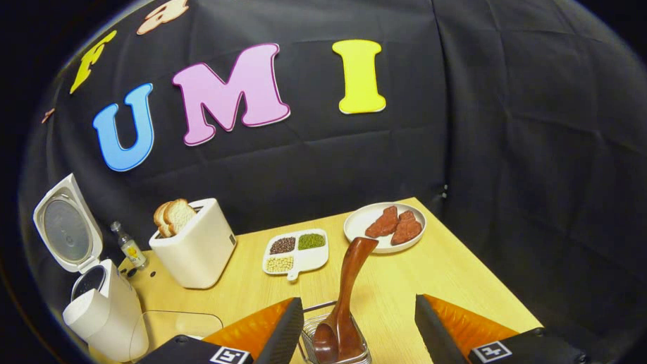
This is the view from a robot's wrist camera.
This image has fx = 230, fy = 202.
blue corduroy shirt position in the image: No blue corduroy shirt in this image.
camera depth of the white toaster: 425 millimeters.
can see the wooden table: Y.
